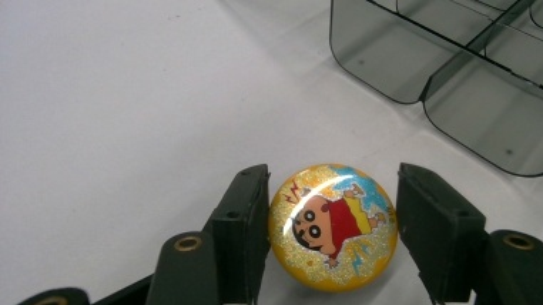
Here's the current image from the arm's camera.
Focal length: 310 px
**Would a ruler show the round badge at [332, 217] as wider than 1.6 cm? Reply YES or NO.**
YES

